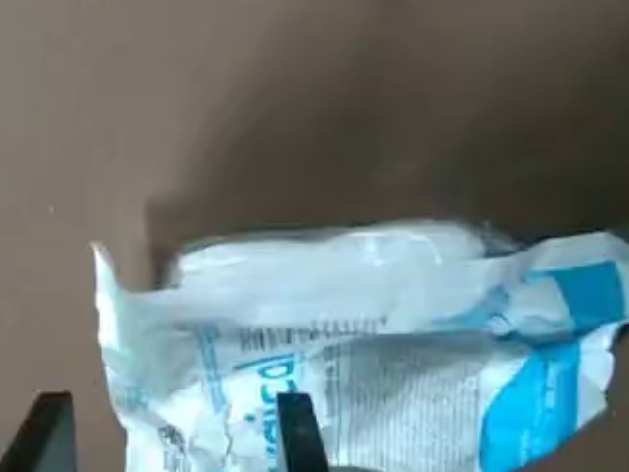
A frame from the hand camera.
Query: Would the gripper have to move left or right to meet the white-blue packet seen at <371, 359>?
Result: right
